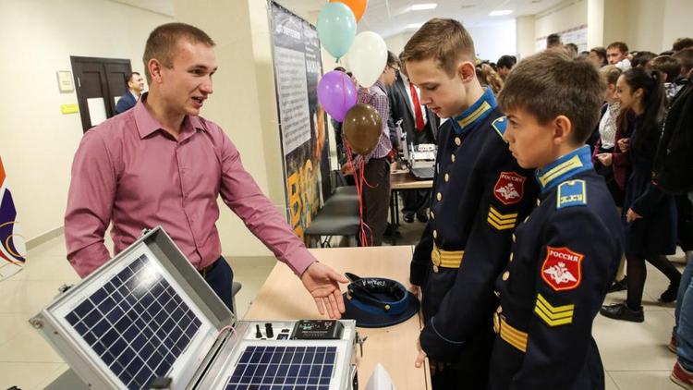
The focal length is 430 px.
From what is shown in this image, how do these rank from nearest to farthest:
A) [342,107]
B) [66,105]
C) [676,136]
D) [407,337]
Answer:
[407,337], [676,136], [342,107], [66,105]

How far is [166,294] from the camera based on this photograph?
87 centimetres

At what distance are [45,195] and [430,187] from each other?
4251 millimetres

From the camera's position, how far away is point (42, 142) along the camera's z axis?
192 inches

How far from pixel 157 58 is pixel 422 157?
285 cm

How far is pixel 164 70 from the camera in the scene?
4.65 ft

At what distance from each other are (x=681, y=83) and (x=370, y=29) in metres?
10.8

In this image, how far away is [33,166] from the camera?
4.71m

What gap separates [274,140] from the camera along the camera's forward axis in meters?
3.29

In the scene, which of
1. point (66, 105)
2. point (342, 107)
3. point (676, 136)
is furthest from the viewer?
point (66, 105)

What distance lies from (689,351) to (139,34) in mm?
8325

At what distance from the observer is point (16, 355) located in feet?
8.50

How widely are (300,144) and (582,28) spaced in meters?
9.45

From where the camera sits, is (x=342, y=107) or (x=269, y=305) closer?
(x=269, y=305)

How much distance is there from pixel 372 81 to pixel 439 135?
162 centimetres

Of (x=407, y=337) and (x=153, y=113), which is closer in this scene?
(x=407, y=337)

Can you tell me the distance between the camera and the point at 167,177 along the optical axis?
4.59ft

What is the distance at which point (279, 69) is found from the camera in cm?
275

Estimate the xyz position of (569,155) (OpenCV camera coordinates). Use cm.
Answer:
(48, -8, 93)

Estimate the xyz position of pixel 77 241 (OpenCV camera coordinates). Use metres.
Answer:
(-0.77, 0.13, 1.24)

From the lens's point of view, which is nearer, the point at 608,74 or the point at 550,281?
the point at 550,281

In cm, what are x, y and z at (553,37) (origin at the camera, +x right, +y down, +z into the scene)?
(258, -197, 543)

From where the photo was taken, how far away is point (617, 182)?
308 cm
